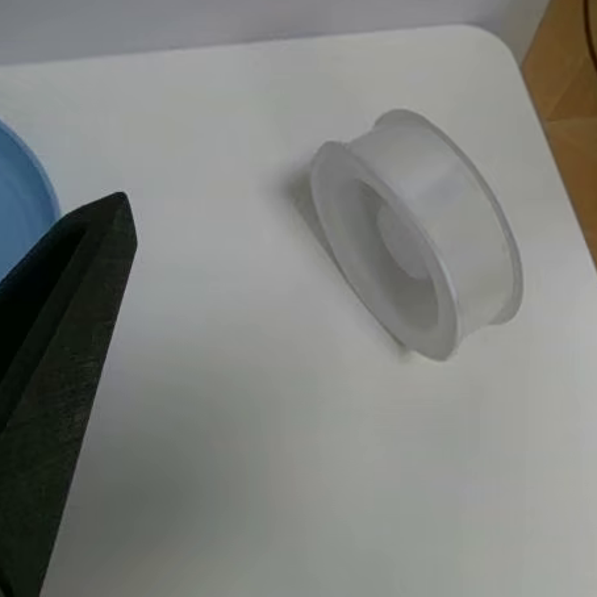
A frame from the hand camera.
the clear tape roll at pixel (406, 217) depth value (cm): 32.8
